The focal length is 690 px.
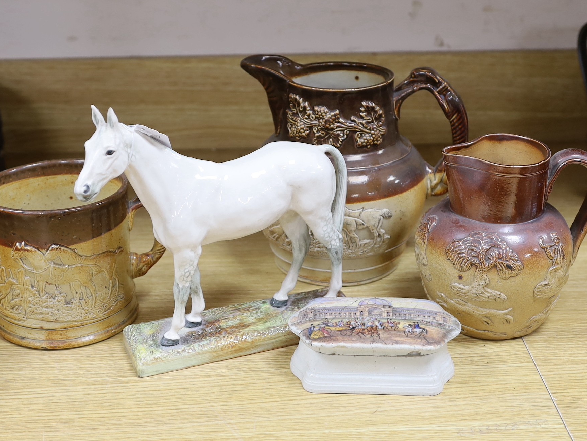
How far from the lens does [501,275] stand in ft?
2.07

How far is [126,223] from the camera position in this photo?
0.69 metres

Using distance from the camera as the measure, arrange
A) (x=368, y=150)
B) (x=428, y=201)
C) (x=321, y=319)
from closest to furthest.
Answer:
1. (x=321, y=319)
2. (x=368, y=150)
3. (x=428, y=201)

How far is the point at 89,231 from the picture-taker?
643 mm

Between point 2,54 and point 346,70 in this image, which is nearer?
point 346,70

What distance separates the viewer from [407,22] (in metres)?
1.05

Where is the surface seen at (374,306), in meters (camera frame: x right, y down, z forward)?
(0.07, 0.08, 0.64)

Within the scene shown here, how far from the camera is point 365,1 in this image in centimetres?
103

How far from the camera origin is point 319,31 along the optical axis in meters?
1.05

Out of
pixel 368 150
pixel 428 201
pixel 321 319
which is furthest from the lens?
pixel 428 201

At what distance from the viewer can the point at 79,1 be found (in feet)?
3.36

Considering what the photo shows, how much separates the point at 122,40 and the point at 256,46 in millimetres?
204

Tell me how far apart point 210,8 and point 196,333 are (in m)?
0.56

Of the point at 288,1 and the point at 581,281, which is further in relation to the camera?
the point at 288,1

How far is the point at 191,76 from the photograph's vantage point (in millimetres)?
1053

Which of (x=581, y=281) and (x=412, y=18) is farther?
(x=412, y=18)

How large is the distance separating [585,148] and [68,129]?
818 millimetres

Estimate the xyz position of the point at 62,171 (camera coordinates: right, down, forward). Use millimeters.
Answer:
(-244, -52, 730)

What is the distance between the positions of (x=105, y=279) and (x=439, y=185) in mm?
390

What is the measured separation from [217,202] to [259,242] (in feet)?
1.01

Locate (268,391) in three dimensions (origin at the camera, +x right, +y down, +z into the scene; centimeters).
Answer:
(-2, 15, 62)

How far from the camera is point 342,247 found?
0.70 m

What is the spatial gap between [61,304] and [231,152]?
20.0 inches
